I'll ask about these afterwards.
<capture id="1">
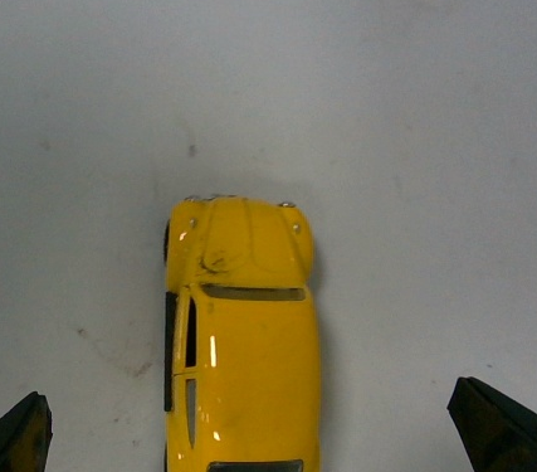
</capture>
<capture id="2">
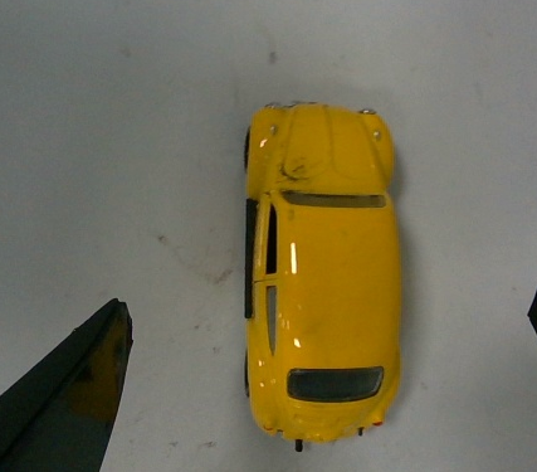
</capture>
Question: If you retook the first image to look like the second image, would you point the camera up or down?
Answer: down

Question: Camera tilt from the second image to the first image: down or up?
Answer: up

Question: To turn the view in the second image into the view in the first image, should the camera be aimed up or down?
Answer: up

